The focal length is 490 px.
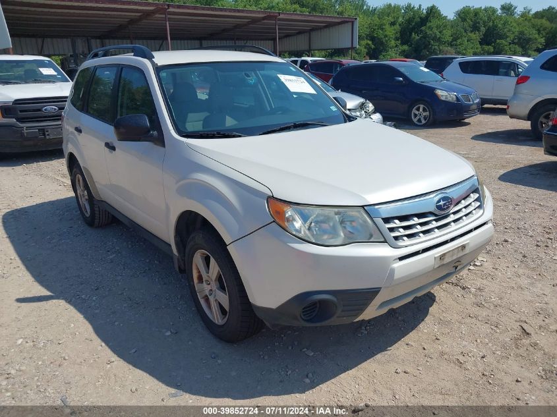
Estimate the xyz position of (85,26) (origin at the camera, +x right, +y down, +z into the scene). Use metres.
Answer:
(-8.58, -8.11, 21.56)

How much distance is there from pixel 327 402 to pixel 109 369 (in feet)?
4.52

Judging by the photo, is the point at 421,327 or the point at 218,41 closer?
the point at 421,327

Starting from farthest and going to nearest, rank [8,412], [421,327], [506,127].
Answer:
[506,127]
[421,327]
[8,412]

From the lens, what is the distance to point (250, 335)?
3.09 metres

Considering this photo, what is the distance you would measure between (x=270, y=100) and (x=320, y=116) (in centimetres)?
43

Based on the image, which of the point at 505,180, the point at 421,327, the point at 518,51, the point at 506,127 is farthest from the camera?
the point at 518,51

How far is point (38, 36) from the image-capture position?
989 inches

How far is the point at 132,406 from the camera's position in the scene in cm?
271

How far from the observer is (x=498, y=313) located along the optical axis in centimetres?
346

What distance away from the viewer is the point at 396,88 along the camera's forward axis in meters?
12.4

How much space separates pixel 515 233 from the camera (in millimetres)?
4836

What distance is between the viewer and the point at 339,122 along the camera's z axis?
398 cm

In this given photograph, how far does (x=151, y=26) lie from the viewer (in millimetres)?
23156

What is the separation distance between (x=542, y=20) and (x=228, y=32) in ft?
178

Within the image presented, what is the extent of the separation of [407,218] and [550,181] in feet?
16.5

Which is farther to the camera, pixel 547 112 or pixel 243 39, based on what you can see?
pixel 243 39

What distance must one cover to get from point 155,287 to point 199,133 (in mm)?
1434

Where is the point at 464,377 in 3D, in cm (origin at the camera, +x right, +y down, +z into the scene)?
(109, 99, 284)

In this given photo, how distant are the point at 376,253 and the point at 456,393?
96 centimetres

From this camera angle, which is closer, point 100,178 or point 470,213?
point 470,213

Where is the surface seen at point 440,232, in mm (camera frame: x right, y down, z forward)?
(924, 139, 2764)

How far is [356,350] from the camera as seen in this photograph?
3.13 meters
